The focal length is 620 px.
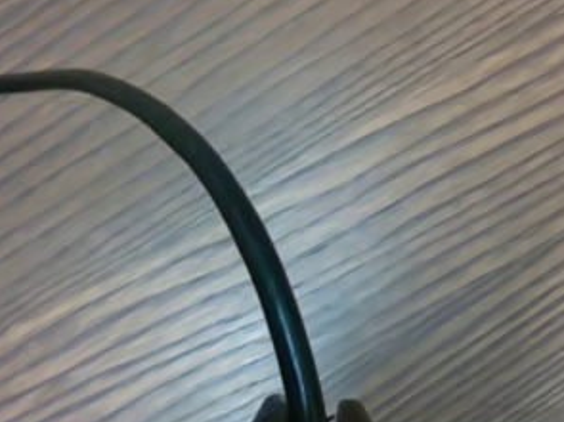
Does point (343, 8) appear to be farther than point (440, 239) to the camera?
Yes

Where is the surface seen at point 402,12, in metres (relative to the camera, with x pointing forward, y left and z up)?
(0.244, -0.048, 0.080)

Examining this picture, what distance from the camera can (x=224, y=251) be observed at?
0.761ft

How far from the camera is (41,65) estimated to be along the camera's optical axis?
25.4 centimetres

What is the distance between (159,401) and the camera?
223 millimetres

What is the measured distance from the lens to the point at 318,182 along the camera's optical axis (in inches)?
9.19

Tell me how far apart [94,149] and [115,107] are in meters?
0.02

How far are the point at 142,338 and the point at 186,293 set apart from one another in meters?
0.02

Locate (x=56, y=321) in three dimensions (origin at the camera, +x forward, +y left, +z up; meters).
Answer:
(0.233, 0.082, -0.040)

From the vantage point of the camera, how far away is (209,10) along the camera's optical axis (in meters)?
0.25

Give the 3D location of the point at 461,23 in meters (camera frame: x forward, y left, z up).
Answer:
(0.240, -0.072, 0.075)

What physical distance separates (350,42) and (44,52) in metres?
0.12

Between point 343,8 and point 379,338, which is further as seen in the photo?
point 343,8

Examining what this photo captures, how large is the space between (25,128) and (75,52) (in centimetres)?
3.6

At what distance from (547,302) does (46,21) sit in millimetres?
224

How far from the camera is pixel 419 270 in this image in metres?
0.22

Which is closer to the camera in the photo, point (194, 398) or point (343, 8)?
point (194, 398)

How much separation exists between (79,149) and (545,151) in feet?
0.59

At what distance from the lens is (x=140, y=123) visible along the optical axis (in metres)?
0.24

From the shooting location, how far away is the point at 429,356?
0.712 feet

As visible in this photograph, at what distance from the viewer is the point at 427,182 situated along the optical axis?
22.9 centimetres
